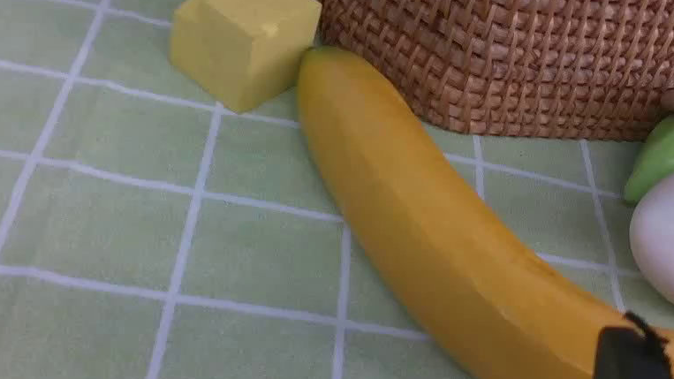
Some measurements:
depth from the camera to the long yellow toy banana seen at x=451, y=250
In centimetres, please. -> 23 cm
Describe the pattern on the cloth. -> It has a grid of white lines on a light green background.
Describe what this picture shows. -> A yellow toy banana lies on a green cloth with white lines, next to a yellow block, a brown woven basket and a partly visible whitish rounded object with a green part beside it.
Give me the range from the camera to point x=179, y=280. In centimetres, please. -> 24 cm
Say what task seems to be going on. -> Possibly picking up toy food
